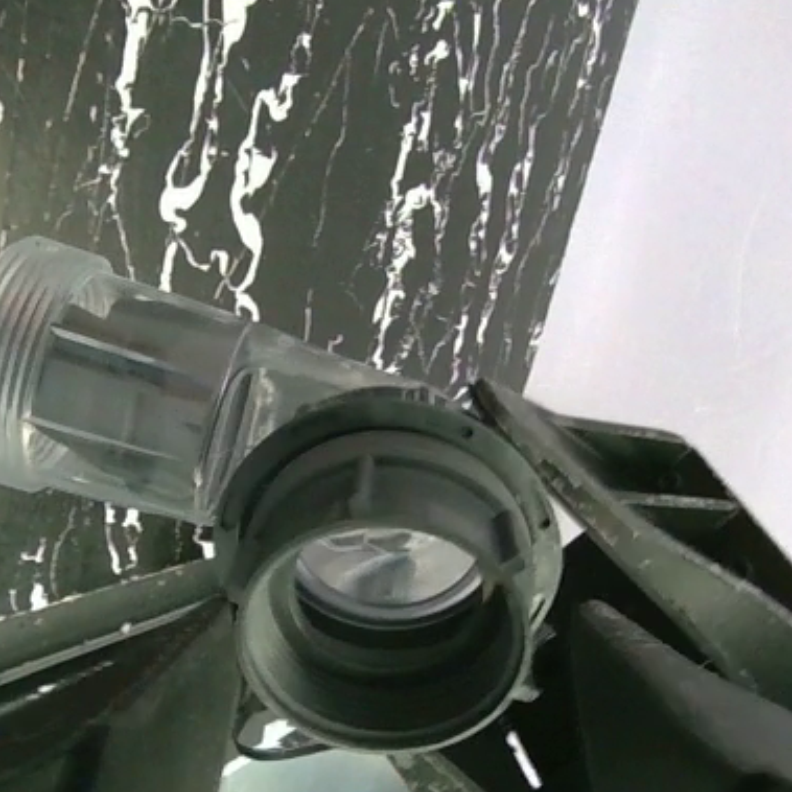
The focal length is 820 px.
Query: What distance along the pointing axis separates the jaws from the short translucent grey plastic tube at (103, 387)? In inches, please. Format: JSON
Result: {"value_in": 1.7}
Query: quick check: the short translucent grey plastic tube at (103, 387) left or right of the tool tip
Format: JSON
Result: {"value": "left"}
